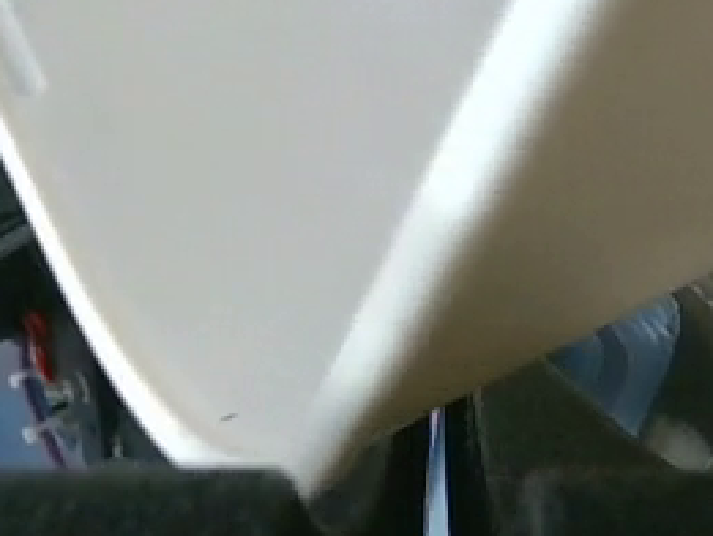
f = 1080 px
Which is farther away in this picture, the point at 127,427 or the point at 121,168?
The point at 127,427

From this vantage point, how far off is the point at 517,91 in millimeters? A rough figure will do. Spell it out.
Forty-five millimetres

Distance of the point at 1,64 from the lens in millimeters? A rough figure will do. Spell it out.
Ninety millimetres

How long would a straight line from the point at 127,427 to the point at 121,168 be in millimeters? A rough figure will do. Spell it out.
Three hundred fifty-two millimetres

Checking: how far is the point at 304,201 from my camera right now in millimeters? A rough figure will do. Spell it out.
Ninety-one millimetres

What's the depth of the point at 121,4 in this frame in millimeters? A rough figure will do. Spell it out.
Ninety-six millimetres

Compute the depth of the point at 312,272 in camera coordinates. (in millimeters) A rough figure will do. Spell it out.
Eighty-seven millimetres

